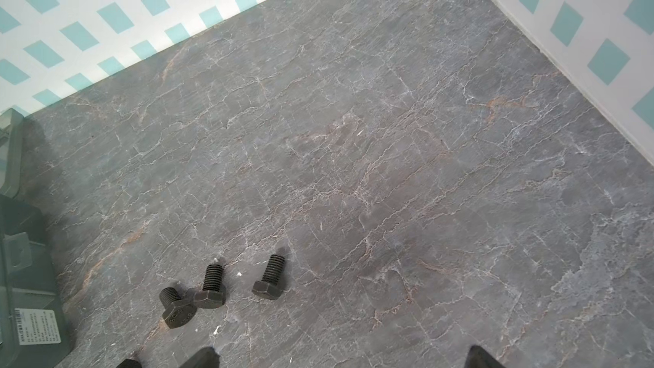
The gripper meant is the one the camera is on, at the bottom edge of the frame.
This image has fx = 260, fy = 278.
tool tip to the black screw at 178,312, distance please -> 18.5 centimetres.
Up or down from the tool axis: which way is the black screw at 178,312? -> Down.
